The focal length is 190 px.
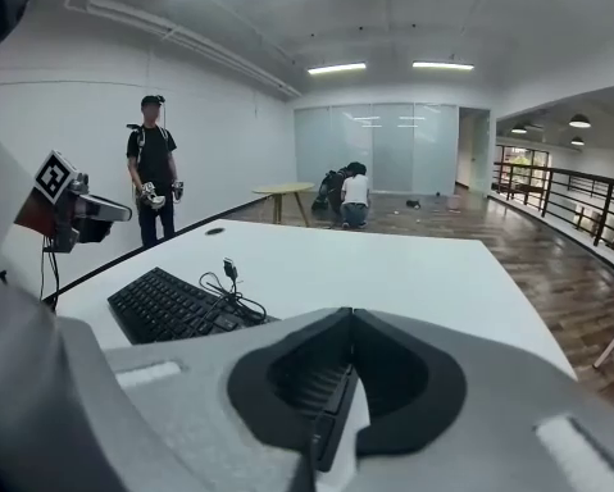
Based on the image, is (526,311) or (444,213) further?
(444,213)

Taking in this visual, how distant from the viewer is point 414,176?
12.552 ft

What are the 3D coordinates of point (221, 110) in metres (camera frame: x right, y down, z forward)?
(-1.540, -2.160, 2.796)

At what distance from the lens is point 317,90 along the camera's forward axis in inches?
152.99

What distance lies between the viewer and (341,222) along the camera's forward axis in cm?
265.0

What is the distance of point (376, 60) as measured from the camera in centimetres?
306.8

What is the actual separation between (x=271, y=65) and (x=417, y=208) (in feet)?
13.625

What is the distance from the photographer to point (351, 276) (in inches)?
12.79

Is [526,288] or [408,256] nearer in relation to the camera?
[408,256]

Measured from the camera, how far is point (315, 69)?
2.826 m

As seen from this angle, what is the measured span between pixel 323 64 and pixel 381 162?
2765 mm

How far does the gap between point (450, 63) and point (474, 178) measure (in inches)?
117.04

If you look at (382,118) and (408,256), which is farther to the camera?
(382,118)

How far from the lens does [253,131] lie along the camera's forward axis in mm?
3538

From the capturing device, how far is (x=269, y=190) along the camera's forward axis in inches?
61.40

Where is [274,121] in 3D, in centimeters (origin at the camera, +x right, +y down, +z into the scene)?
(-84.7, -279.2, 398.4)

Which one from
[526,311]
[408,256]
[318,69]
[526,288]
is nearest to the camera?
[526,311]

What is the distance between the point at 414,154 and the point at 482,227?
252.1 centimetres

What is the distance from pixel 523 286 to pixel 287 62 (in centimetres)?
539.9

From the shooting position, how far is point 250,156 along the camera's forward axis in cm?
364.7

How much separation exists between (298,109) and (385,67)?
2353mm

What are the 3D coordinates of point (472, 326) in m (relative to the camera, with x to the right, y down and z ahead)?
(0.196, 0.108, 0.181)

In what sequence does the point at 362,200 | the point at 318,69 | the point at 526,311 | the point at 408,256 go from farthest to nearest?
1. the point at 318,69
2. the point at 362,200
3. the point at 408,256
4. the point at 526,311
